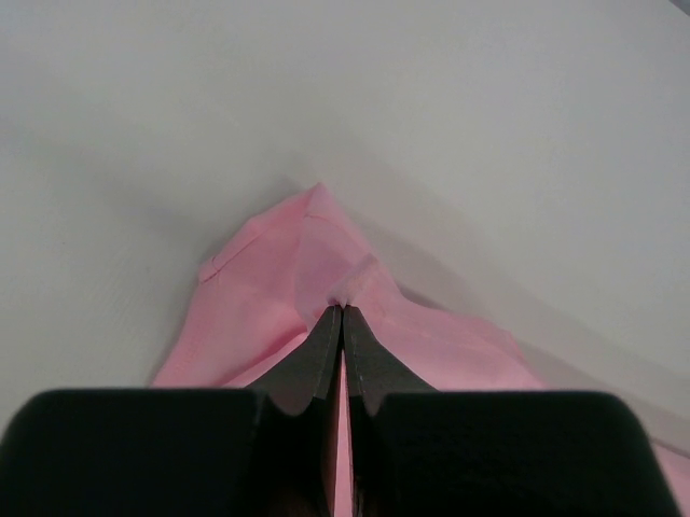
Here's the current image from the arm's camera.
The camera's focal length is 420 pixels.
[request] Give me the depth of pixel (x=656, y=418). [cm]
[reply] 33.7 cm
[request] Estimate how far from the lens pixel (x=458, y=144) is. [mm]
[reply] 322 mm
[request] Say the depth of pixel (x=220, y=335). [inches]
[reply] 10.4 in
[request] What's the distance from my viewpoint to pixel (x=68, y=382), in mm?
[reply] 250 mm
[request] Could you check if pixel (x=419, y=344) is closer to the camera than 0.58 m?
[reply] yep
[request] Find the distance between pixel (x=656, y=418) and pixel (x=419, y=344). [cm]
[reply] 21.6 cm
